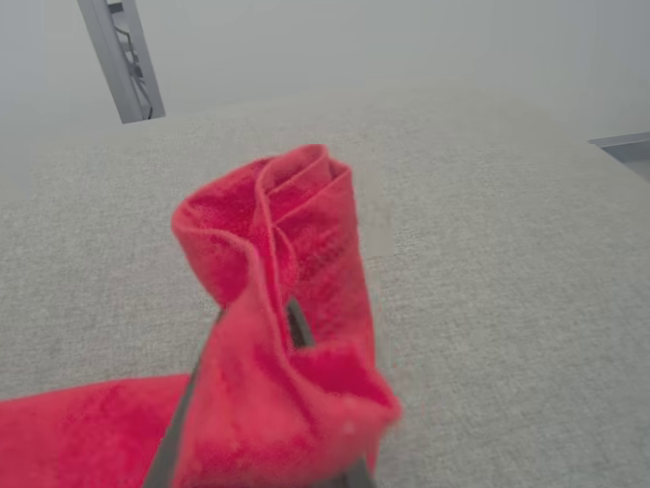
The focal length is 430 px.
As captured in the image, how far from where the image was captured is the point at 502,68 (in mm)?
758

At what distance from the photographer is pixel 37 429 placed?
13.0 centimetres

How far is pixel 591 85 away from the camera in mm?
818

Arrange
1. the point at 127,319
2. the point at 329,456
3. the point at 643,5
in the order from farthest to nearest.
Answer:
the point at 643,5
the point at 127,319
the point at 329,456

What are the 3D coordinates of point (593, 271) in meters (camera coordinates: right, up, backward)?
(0.123, -0.013, -0.220)

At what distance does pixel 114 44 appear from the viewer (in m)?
0.582

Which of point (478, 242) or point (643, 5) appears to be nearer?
point (478, 242)

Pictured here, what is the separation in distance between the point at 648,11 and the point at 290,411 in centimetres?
93.5

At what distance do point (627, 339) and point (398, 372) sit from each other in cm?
9.7

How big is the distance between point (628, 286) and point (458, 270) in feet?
0.245

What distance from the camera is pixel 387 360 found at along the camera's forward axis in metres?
0.172

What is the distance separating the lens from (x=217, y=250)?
9.7 centimetres

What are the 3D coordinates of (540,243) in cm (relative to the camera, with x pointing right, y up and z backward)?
(10.5, 0.0, -23.2)

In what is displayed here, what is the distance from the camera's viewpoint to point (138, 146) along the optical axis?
0.317 meters

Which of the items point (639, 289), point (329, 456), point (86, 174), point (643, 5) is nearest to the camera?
point (329, 456)

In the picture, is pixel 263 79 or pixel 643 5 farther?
pixel 643 5

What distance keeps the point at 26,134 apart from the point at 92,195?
490mm

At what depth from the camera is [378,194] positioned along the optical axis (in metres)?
0.255

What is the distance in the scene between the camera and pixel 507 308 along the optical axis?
198 mm

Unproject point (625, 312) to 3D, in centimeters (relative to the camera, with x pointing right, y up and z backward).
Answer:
(12.7, -3.0, -20.2)

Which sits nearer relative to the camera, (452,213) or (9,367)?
(9,367)

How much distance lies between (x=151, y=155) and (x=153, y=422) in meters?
0.220

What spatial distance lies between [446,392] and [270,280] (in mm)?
103
